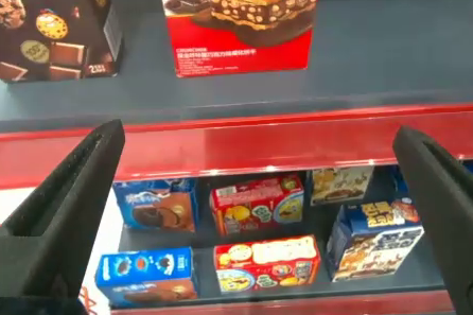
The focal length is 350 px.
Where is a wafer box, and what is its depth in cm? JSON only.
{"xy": [239, 2], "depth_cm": 22.2}
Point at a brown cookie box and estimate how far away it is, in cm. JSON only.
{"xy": [32, 7], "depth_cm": 21.0}
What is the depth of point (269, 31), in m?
0.24
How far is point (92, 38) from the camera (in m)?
0.23
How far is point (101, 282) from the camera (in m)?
0.47
